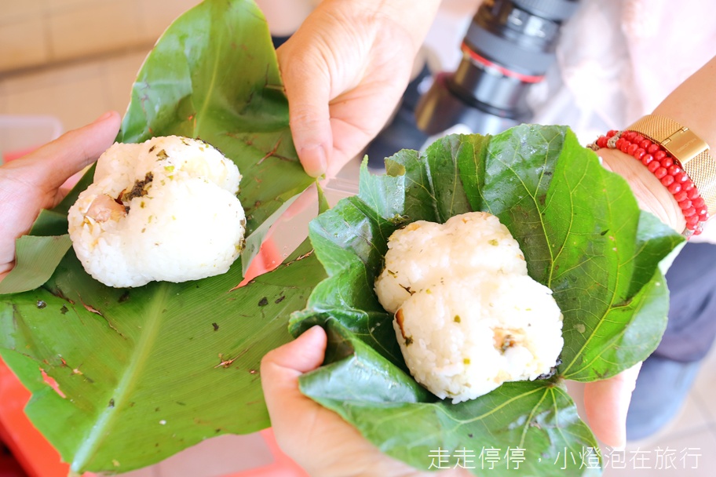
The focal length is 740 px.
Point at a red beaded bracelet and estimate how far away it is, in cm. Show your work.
Pixel: (661, 172)
Endpoints: (612, 130), (706, 218)
Size in pixels = √((706 − 612)² + (218 − 130)²) = 129 px
Real size ≈ 6.6 cm
Depth = focal length × real size / size in pixels = 740 × 6.6 / 129 = 37.9 cm
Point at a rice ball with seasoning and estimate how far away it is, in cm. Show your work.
Pixel: (468, 306)
Endpoints: (405, 227), (524, 378)
Size in pixels = √((524 − 405)² + (378 − 227)²) = 192 px
Real size ≈ 8.5 cm
Depth = focal length × real size / size in pixels = 740 × 8.5 / 192 = 32.8 cm
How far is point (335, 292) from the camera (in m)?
0.327
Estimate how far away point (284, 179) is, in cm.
42.0
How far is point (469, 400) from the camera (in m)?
0.331
